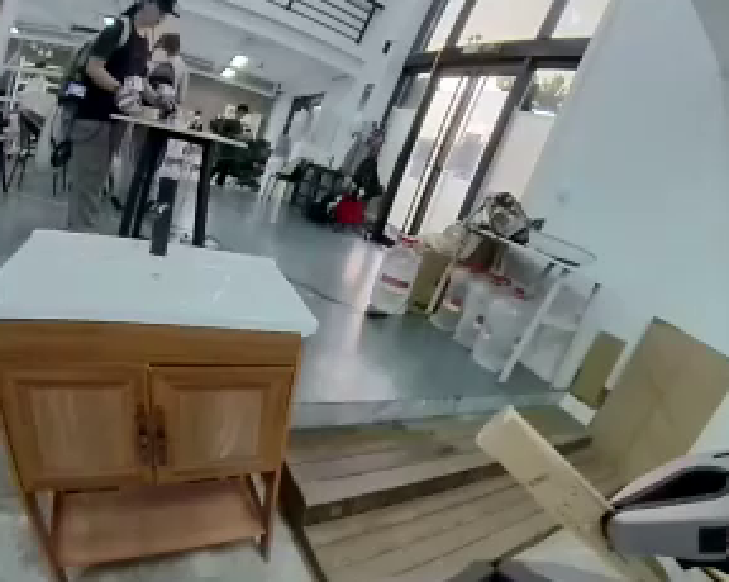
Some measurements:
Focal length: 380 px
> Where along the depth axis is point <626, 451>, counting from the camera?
It's 1.717 m away.
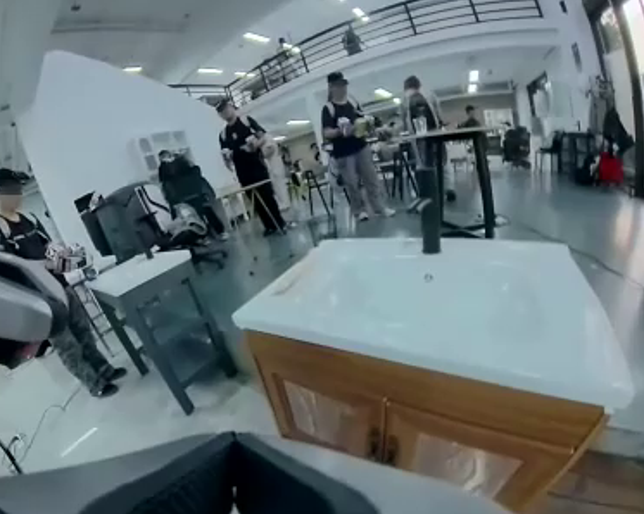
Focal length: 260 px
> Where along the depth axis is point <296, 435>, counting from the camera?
It's 0.566 m away.
